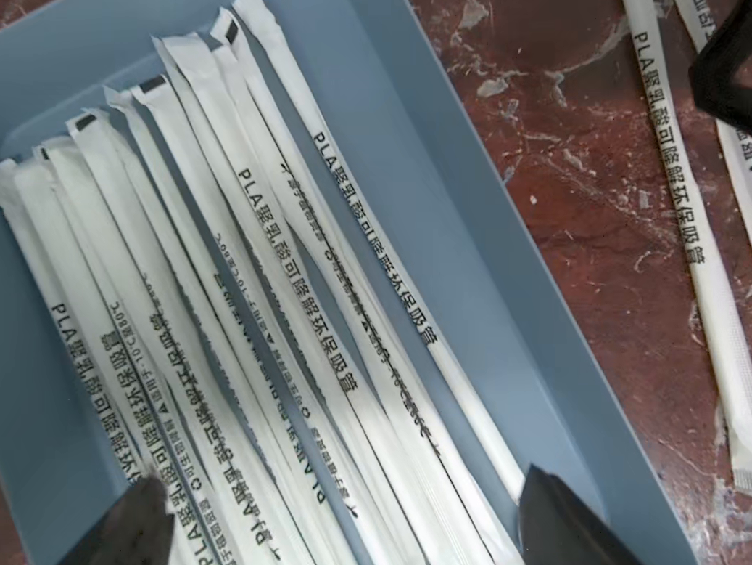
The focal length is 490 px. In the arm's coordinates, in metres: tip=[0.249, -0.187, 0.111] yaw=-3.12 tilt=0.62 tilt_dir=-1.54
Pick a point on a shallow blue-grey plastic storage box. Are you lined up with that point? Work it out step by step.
Shallow blue-grey plastic storage box: at (71, 35)
Where the gripper would land, going straight down: (346, 401)
Gap right in the image: about -0.105 m
Gap up in the image: about 0.129 m
Image right, in the arm's axes = (cos(yaw), sin(yaw)) = (cos(-3.12), sin(-3.12)) = (-1.000, -0.022)
Image up, in the arm's axes = (-sin(yaw), cos(yaw)) = (0.022, -1.000)
Move = gap right * image right + gap up * image up = -0.105 * (-1.000, -0.022) + 0.129 * (0.022, -1.000) = (0.108, -0.127) m
Goal = tip + move = (0.249, -0.187) + (0.108, -0.127) = (0.357, -0.314) m
Distance to move = sqrt(0.108^2 + (-0.127)^2) = 0.167 m
Lined up (within 0.02 m)? 0.167 >= 0.02, so no
